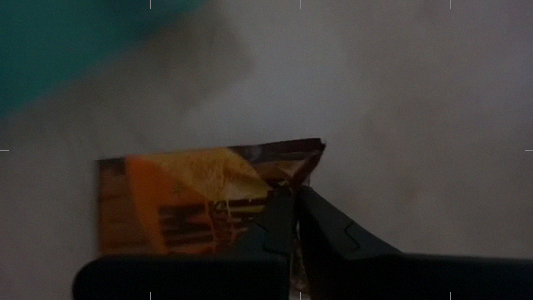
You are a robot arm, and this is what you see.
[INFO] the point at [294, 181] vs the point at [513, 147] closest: The point at [294, 181]
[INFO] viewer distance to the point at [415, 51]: 150mm
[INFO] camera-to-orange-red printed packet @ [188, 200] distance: 119mm
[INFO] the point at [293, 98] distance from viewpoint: 145mm
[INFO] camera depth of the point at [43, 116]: 137mm
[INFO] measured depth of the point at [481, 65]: 151mm
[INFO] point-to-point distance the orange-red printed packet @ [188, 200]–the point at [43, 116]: 92mm
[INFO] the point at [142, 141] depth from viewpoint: 140mm
